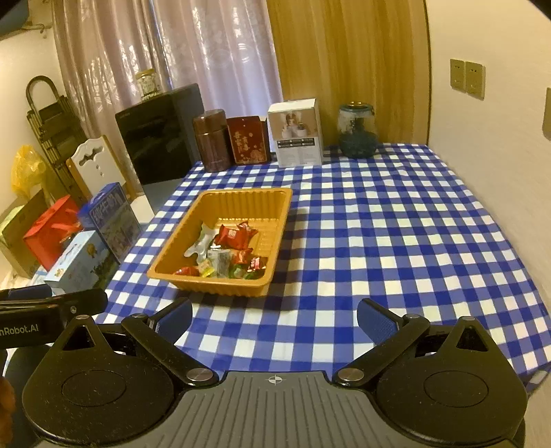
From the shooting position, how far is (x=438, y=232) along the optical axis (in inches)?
17.86

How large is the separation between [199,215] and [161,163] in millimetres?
652

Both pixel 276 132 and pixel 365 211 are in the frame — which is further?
pixel 276 132

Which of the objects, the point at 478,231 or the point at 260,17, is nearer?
the point at 478,231

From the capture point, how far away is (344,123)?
70.1 centimetres

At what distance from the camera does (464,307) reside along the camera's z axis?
0.31 metres

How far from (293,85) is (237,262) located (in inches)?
23.91

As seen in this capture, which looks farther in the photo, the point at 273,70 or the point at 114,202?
the point at 273,70

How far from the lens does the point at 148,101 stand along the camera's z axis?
84.6 cm

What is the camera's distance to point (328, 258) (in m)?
0.46

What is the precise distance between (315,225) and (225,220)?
0.700 ft

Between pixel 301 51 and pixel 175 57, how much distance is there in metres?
1.23

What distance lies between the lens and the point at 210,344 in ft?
1.17

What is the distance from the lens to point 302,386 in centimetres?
5.4

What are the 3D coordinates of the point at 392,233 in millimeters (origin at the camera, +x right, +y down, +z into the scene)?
(235, -11, 477)

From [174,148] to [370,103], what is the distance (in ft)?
2.58

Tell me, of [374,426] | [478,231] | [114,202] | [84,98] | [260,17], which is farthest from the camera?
[84,98]

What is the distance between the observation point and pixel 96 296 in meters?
0.15

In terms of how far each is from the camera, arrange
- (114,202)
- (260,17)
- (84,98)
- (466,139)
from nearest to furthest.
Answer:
1. (466,139)
2. (114,202)
3. (260,17)
4. (84,98)

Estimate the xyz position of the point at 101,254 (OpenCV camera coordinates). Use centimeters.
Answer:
(-69.2, 6.3, 86.2)

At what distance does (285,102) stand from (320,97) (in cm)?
12.3

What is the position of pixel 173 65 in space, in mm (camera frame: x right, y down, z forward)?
(-696, -1196, 1377)

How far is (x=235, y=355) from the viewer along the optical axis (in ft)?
1.11
